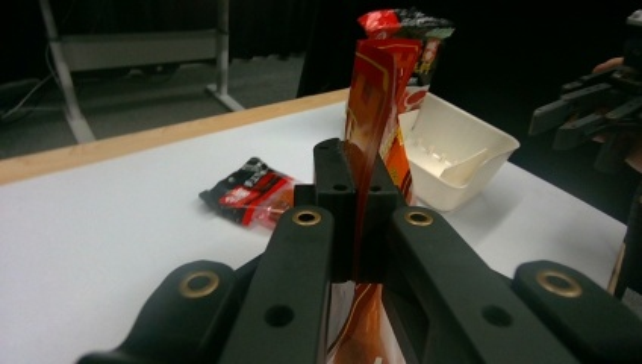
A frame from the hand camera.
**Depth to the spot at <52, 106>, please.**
Close to 62.3 in.

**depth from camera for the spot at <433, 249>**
2.6 in, roughly.

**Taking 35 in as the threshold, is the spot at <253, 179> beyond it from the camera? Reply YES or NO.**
NO

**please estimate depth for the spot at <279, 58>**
It's about 106.7 in away.

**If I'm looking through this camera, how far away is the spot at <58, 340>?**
Estimated at 9.5 in.

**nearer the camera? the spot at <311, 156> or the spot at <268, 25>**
The spot at <311, 156>, I think.

